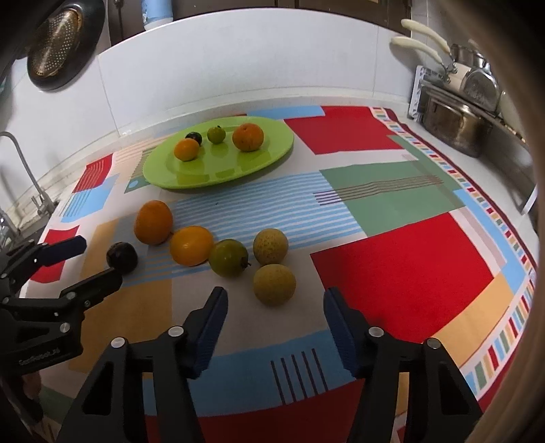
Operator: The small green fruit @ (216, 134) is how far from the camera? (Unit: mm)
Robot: 281
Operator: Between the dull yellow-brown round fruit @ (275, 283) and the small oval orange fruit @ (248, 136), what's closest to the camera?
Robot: dull yellow-brown round fruit
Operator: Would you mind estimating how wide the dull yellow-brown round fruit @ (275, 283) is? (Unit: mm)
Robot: 27
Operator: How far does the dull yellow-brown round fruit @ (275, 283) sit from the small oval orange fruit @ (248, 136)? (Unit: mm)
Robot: 200
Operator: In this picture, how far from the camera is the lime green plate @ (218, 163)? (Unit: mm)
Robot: 253
